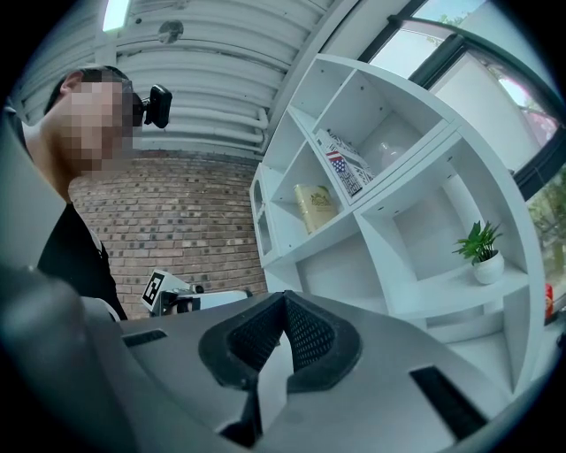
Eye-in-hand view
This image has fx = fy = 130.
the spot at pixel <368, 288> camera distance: 0.527 metres
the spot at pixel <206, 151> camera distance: 1.238 metres
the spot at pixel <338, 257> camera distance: 0.683 metres
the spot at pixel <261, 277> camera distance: 0.936 metres
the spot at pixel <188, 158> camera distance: 1.102 metres
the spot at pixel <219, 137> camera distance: 1.154 metres
